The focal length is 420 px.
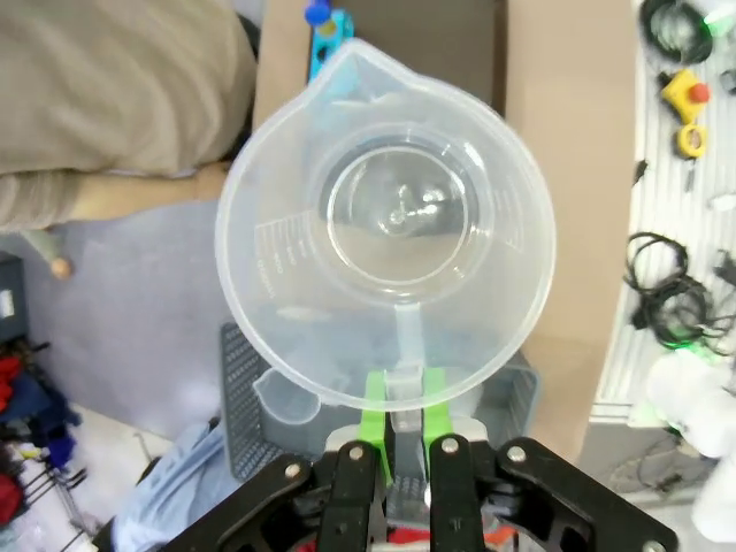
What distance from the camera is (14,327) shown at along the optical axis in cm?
194.8

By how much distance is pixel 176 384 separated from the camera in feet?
6.21

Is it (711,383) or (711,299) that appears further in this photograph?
(711,299)

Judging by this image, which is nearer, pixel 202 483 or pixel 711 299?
pixel 711 299

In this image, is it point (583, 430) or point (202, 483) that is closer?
point (583, 430)

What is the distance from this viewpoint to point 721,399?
51.7cm

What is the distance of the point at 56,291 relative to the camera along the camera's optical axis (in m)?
1.96

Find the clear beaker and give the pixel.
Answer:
(385, 219)

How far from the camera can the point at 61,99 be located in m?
0.36

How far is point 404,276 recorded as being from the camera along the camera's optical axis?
0.20 meters

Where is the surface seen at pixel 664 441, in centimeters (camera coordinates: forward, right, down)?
(146.8, 131.7, 71.7)

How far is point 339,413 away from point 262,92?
552 millimetres

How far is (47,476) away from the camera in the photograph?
222.8cm

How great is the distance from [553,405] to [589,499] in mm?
636

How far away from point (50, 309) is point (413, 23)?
2558 mm

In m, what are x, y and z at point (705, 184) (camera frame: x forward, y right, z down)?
(0.620, 0.654, -0.192)

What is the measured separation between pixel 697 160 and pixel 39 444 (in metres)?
3.54

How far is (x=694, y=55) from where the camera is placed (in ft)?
1.76
